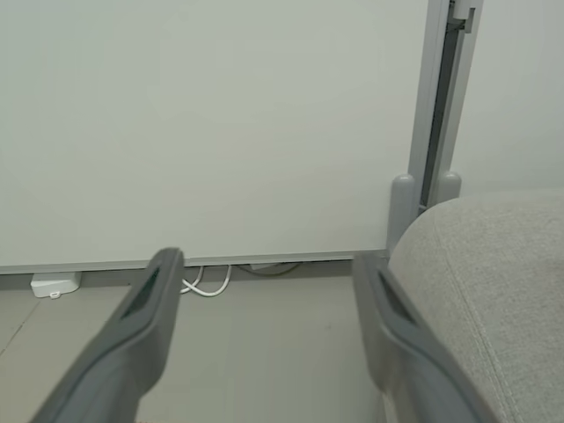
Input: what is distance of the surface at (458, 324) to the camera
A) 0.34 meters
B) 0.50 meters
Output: A) 0.34 meters
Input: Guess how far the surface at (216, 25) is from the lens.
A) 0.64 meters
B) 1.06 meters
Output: A) 0.64 meters
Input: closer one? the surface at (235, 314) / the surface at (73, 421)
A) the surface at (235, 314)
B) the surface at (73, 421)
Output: B) the surface at (73, 421)
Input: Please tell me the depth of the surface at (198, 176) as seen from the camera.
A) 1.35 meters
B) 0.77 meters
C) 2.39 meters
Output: B) 0.77 meters
